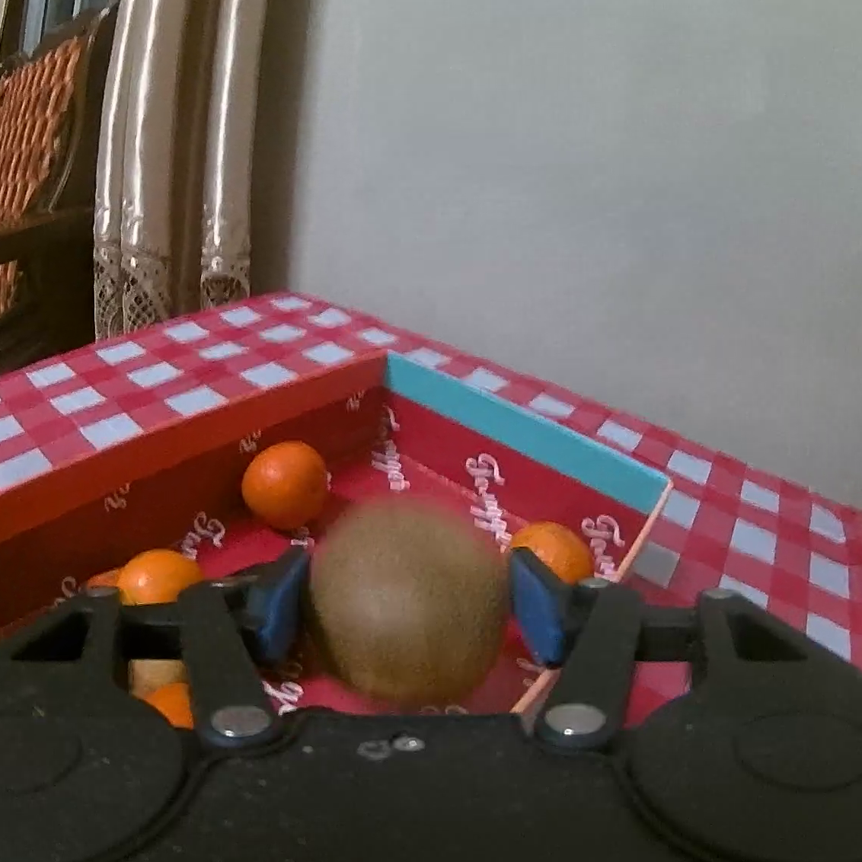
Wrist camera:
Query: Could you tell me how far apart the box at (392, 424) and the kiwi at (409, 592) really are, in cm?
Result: My estimate is 20.8 centimeters.
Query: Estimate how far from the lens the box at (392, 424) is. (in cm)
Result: Roughly 31.1 centimeters.
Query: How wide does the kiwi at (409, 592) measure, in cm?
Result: It's about 4.2 centimeters across.
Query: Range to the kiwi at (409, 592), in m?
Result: The camera is 0.106 meters from the kiwi at (409, 592).
